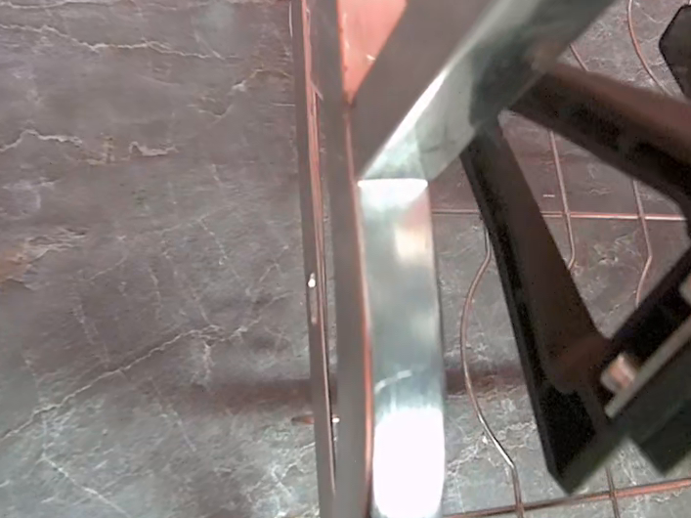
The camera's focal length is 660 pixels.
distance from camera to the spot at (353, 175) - 89mm
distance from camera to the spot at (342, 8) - 97mm
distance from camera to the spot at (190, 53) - 258mm
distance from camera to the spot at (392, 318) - 85mm
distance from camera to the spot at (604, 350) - 111mm
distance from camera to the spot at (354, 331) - 86mm
